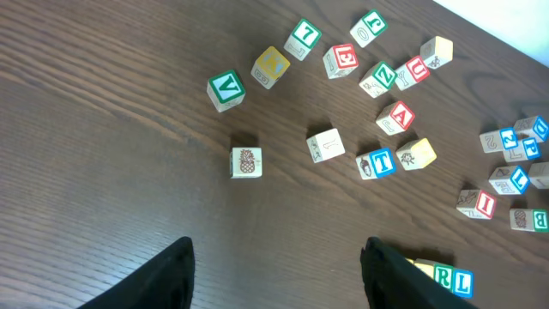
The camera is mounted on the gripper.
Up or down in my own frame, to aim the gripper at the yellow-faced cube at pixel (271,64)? Up.
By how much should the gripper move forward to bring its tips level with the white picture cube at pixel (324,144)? 21.7 cm.
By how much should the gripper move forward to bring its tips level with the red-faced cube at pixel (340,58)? 28.4 cm.
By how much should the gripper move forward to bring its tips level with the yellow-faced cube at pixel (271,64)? 25.2 cm.
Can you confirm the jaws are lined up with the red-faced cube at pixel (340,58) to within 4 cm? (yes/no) No.
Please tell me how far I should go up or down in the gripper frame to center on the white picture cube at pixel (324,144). Down 5.6 cm.
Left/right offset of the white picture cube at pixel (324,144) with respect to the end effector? Right 5.4 cm.
